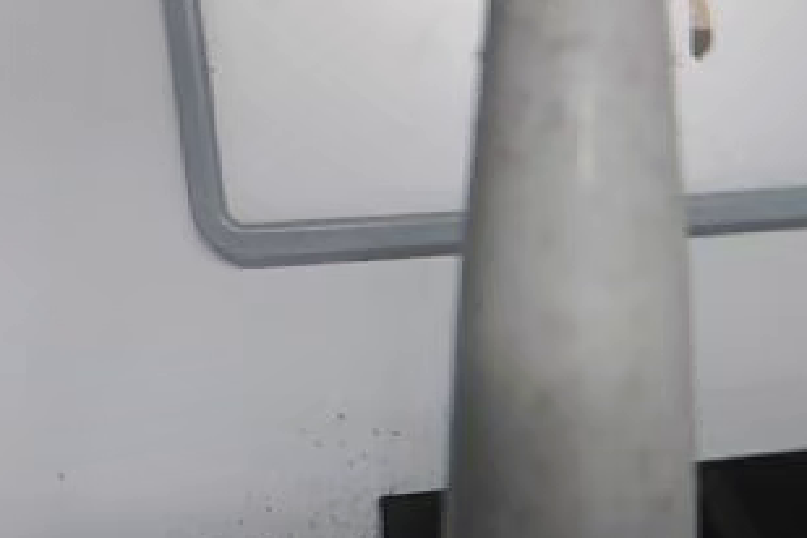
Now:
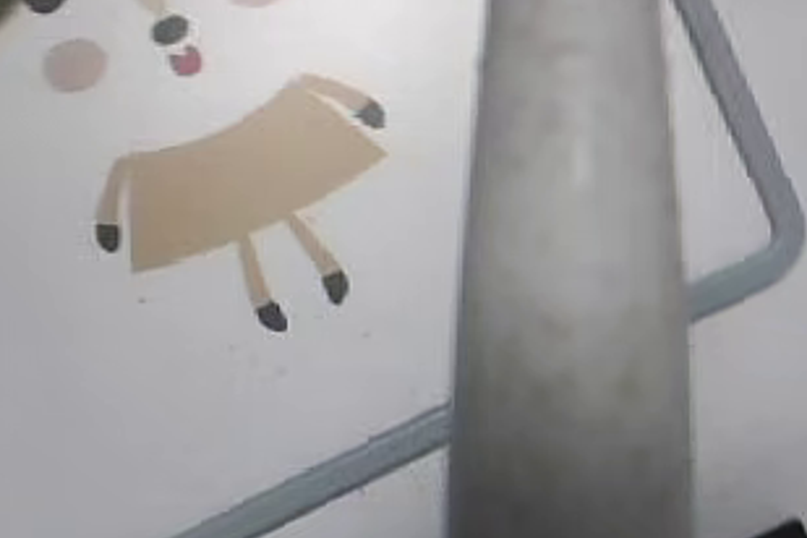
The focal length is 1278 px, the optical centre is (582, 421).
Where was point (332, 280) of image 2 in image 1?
[700, 35]
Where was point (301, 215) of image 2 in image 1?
out of view
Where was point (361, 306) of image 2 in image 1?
[713, 71]
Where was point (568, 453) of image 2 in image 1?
moved
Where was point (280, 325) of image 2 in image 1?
hidden
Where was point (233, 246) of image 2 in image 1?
out of view
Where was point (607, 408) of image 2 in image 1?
moved
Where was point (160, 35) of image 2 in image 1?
out of view
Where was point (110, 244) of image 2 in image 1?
out of view
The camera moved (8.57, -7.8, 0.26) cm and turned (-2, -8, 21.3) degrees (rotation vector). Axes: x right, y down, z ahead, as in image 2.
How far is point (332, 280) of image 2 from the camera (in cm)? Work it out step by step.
Same point in image 1: (700, 35)
Lens distortion: small
Without the rotation = (700, 35) rotated by (2, 8, -21.3) degrees = (719, -70)
Parallax in x = 719 - 332 = 387 px
Pixels from centre = 719 - 582 = 137 px
Depth = (focal length * move right - pixels from centre * move ahead) / parallax = (1278 * 8.57 - 137 * 0.26) / 387 = (10952.46 - 35.62) / 387 = 10916.84 / 387 = 28.2 cm
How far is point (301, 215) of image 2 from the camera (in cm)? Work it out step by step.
Same point in image 1: out of view, so can't triangulate
Estimated depth ~ 28.0 cm
